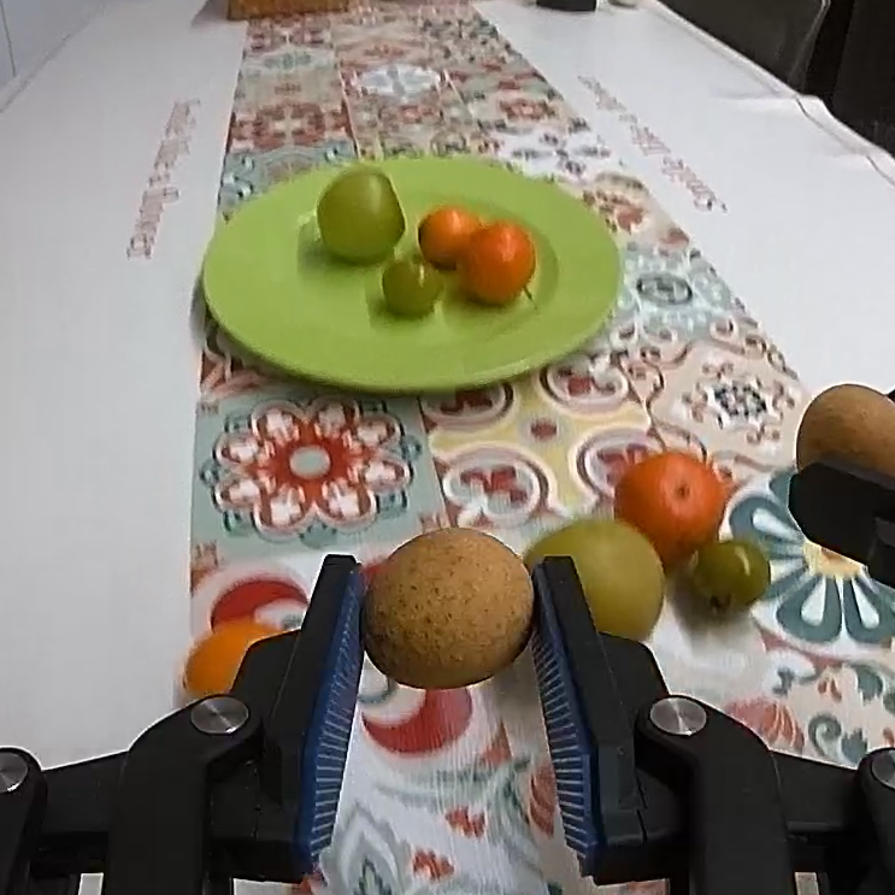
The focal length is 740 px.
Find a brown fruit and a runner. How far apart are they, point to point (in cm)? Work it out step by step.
Brown fruit: pixel (447, 623), depth: about 10.6 cm
Runner: pixel (324, 464), depth: about 30.0 cm
Offset across the image: about 5.0 cm
Depth offset = 30.0 - 10.6 = 19.4 cm
Total distance = sqrt(offset across the image^2 + depth offset^2) = sqrt(5.0^2 + 19.4^2) = 20.0 cm
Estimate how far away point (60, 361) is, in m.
0.343
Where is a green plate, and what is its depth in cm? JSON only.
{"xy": [264, 313], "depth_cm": 34.9}
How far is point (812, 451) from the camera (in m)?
0.142
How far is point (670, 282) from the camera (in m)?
0.404
